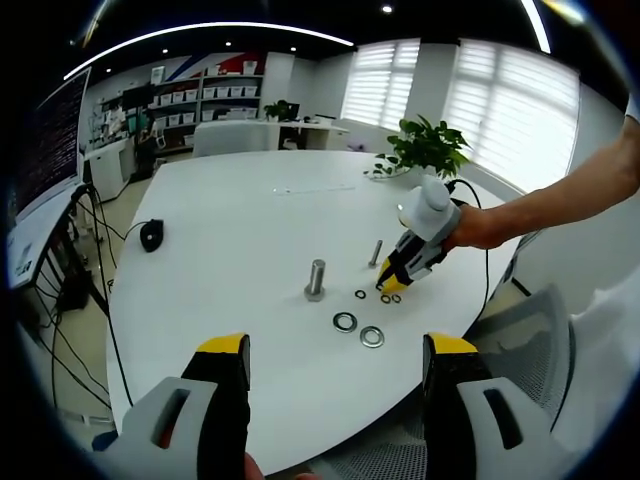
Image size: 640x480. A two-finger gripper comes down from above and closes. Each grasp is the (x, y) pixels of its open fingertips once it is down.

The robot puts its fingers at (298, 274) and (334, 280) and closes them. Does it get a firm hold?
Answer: Yes

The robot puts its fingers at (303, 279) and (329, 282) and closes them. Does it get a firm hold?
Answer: Yes

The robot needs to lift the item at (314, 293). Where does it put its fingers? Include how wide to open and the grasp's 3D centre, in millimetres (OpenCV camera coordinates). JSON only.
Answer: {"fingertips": [[297, 274], [335, 283]], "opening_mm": 59, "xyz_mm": [-22, 50, 310]}

